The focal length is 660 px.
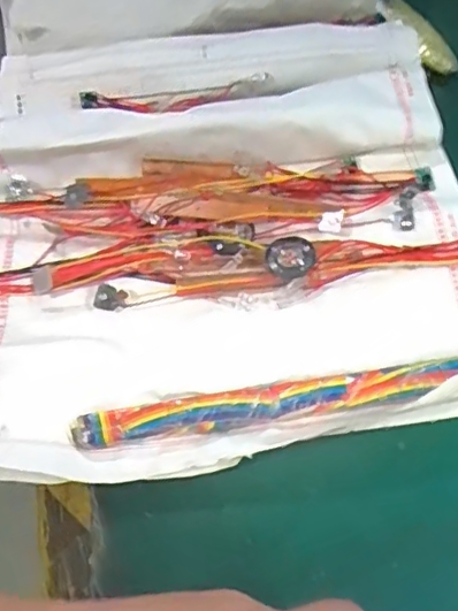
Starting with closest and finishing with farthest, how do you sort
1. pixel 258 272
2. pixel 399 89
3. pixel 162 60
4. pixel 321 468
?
pixel 321 468 < pixel 258 272 < pixel 399 89 < pixel 162 60

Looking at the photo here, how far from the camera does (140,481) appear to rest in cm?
32.0

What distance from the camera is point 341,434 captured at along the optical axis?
0.328 meters

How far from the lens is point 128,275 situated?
37.5 centimetres

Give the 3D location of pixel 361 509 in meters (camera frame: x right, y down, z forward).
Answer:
(0.063, 0.097, 0.311)

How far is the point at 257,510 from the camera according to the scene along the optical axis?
1.044ft

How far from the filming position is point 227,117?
40.1 centimetres

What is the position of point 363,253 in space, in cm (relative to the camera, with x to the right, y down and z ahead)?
(7.2, -2.8, 35.6)

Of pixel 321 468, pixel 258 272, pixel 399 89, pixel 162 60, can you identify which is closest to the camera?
pixel 321 468

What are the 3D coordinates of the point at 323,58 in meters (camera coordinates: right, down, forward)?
(0.062, -0.162, 0.437)

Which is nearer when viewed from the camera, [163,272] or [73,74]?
[163,272]

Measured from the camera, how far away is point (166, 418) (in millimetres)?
328

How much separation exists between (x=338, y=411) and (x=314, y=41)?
0.255 m

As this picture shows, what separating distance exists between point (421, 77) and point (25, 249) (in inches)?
10.53

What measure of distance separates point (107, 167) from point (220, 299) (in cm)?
11.5

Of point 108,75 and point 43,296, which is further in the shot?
point 108,75

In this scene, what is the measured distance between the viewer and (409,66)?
0.424 meters

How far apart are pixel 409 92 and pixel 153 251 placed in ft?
0.607

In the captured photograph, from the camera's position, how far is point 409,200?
37.6cm

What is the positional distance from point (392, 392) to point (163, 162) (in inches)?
7.54

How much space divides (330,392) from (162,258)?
0.122 meters

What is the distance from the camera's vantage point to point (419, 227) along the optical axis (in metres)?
0.370
